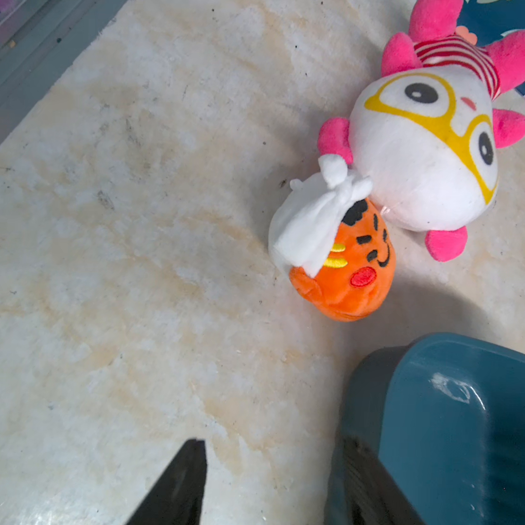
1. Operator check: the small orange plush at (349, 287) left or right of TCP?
right
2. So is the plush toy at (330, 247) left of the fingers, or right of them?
right
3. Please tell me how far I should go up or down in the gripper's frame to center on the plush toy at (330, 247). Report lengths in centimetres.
up by 1.6
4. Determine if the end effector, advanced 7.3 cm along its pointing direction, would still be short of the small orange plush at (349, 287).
Yes
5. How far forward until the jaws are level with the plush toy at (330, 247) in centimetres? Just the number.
11.2
